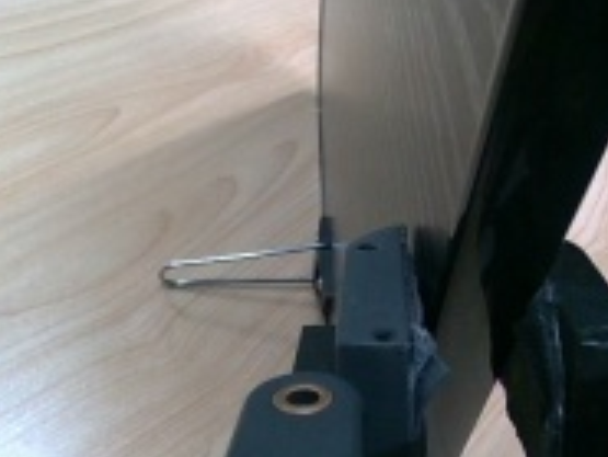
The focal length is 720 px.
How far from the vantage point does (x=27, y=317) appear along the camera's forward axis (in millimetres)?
283

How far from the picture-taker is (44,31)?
38.5cm

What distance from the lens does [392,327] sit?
0.274 ft

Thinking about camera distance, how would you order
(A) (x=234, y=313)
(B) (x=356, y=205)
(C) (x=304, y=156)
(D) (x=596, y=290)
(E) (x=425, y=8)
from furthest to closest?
(C) (x=304, y=156)
(A) (x=234, y=313)
(B) (x=356, y=205)
(E) (x=425, y=8)
(D) (x=596, y=290)

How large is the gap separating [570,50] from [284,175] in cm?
31.6

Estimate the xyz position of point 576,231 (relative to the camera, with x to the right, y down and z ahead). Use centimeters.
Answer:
(17.2, 0.2, 43.5)

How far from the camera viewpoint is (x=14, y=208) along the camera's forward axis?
31.3cm

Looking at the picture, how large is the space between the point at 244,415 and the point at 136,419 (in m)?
0.21

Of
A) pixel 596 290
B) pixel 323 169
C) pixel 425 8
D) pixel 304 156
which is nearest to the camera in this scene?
pixel 596 290

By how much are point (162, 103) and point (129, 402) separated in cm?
16.8

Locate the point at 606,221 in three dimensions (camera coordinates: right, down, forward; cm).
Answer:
(19.9, -0.5, 45.2)

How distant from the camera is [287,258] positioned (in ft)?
1.13

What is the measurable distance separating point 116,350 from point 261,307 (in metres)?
0.07

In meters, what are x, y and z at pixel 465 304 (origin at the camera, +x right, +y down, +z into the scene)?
(0.020, 0.009, 0.086)

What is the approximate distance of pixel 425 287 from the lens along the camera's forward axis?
95 millimetres

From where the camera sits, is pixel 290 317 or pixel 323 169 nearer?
pixel 290 317

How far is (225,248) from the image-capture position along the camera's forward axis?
1.102 ft

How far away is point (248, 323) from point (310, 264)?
0.05m

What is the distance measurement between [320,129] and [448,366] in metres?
0.30

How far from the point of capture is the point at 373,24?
0.20 meters

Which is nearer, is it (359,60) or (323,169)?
(359,60)

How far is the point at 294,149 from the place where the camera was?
15.46 inches
